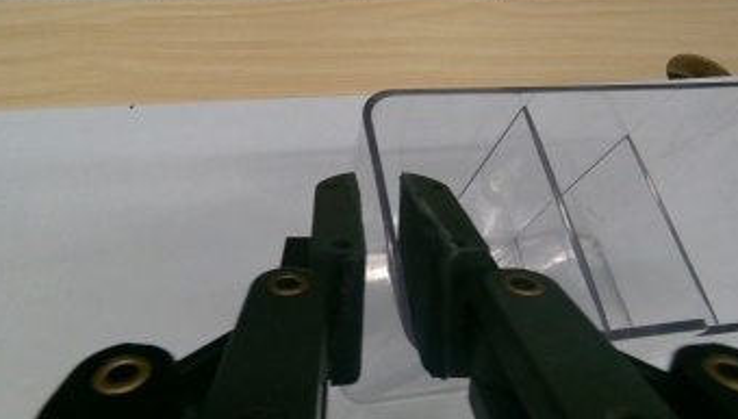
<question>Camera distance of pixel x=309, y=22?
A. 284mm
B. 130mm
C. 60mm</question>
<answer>A. 284mm</answer>
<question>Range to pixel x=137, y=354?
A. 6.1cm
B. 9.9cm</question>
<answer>A. 6.1cm</answer>
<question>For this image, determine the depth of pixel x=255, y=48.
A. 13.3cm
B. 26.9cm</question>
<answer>B. 26.9cm</answer>
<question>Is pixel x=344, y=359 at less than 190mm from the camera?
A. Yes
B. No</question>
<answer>A. Yes</answer>
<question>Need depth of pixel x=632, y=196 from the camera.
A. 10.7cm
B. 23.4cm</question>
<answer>B. 23.4cm</answer>
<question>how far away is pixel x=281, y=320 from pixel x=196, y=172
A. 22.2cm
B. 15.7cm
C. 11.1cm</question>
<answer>B. 15.7cm</answer>
